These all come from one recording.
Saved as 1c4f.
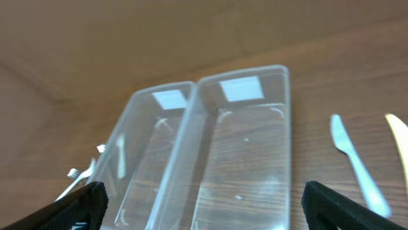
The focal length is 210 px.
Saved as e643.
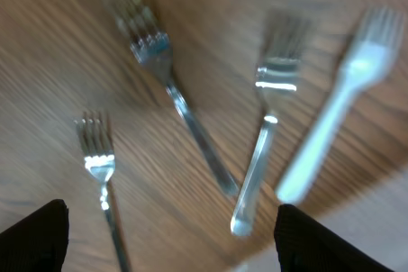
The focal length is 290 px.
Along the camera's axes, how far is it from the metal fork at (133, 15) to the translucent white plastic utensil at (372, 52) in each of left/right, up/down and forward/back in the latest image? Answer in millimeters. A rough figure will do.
right 159 mm, down 27 mm, back 10 mm

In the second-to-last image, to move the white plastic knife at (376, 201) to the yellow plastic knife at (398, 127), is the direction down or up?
up

